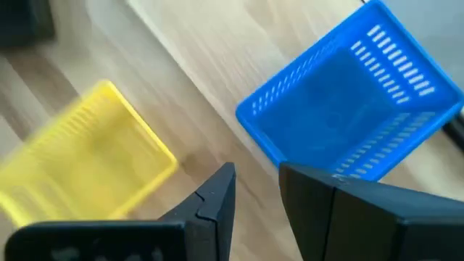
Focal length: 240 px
**Question:** Is the gripper currently left of the blue basket seen at x=342, y=114?
A: Yes
B: No
**Answer:** A: Yes

**Question:** Pick up or down. In the frame, which way is the yellow basket seen at x=85, y=170 from the blue basket seen at x=342, y=114?
A: down
B: up
**Answer:** A: down

**Question:** From the gripper, is the yellow basket seen at x=85, y=170 toward the right or left edge of the image?
A: right
B: left
**Answer:** B: left

**Question:** Picture the gripper moving 90 millimetres forward the way it points: would its fingertips end up past the blue basket seen at x=342, y=114?
A: No
B: Yes
**Answer:** A: No

**Question:** If we drive the gripper forward 400 millimetres, do the fingertips go past the point where they'd be even with the yellow basket seen at x=85, y=170?
A: No
B: Yes
**Answer:** B: Yes

